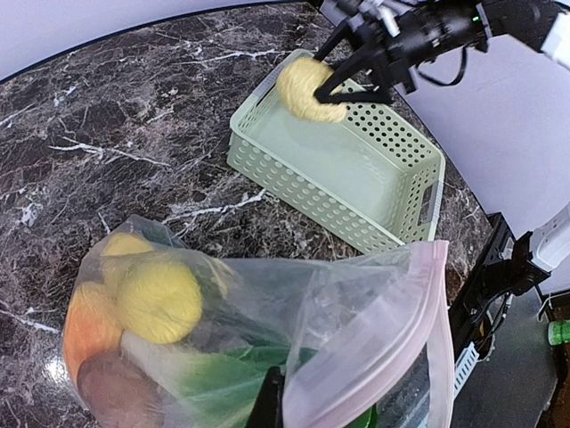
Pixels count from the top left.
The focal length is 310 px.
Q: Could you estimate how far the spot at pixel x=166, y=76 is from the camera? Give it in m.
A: 0.412
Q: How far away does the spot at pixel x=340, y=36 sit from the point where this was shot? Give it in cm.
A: 29.9
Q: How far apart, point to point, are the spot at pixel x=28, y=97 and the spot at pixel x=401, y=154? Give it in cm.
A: 60.3
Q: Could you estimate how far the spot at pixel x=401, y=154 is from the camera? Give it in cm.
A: 48.6
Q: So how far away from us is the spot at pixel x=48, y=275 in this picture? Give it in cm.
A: 26.9
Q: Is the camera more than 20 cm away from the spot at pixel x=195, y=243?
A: Yes.
